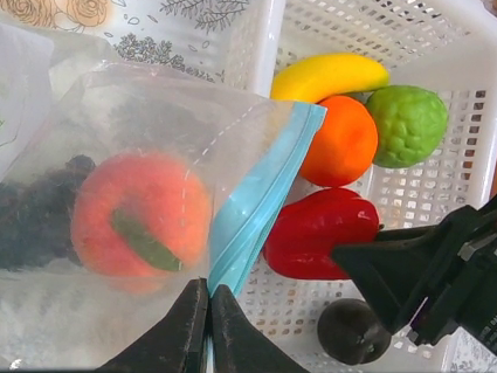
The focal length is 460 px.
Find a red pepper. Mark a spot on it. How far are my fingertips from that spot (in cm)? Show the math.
Where the fingertips would meet: pixel (208, 292), depth ≈ 14.9 cm
Red pepper: pixel (330, 218), depth ≈ 36.1 cm
Ahead = object depth − fingertip depth = 36.1 − 14.9 = 21.2 cm
Right of the fingertips ≈ 9.4 cm
Down from the fingertips ≈ -3.3 cm
Total distance = √(ahead² + right² + down²) = √(21.2² + 9.4² + (-3.3)²) = 23.4 cm
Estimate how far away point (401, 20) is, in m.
0.369
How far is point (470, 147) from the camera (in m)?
0.408
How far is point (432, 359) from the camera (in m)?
0.425
